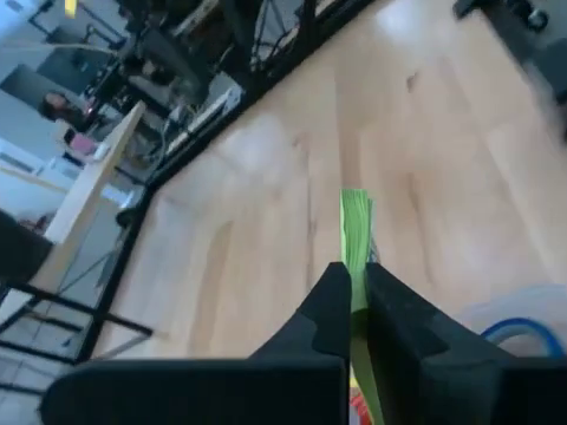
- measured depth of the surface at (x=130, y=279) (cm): 71.8
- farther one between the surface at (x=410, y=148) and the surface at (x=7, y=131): surface at (x=7, y=131)
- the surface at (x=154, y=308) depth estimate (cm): 57.5
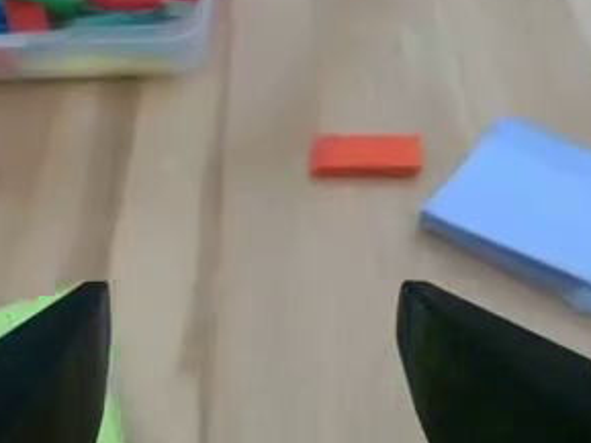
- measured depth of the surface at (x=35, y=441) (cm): 6.8
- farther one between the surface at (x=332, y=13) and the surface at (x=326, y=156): surface at (x=332, y=13)
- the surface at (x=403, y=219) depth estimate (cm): 29.8
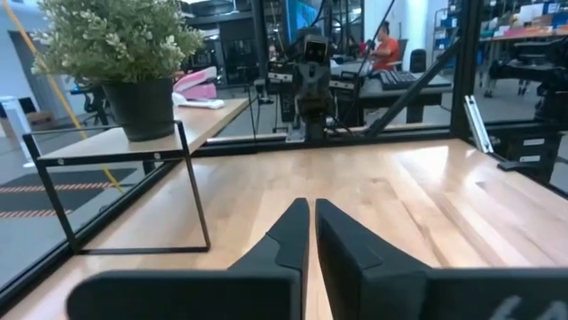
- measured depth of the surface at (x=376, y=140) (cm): 74.4
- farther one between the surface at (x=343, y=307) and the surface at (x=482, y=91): surface at (x=482, y=91)
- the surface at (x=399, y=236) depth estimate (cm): 38.0
